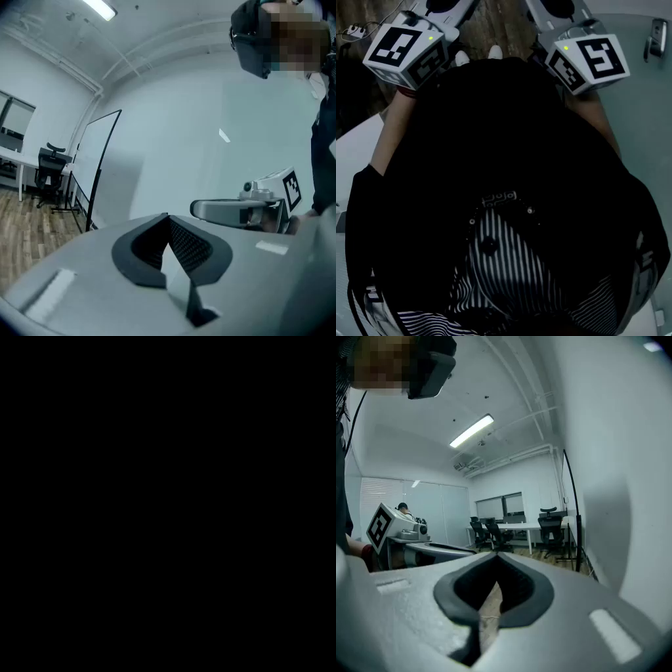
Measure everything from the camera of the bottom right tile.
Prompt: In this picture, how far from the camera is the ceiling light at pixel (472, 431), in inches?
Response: About 64.9 inches.

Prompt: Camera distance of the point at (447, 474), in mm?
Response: Somewhere near 3136 millimeters.

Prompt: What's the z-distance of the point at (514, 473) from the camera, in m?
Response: Depth: 3.236 meters.

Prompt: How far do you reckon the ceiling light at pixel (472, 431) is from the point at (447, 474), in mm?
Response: ~2068 millimeters

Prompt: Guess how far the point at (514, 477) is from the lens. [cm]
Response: About 324.0 centimeters from the camera.

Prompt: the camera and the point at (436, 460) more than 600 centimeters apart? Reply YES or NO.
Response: NO.

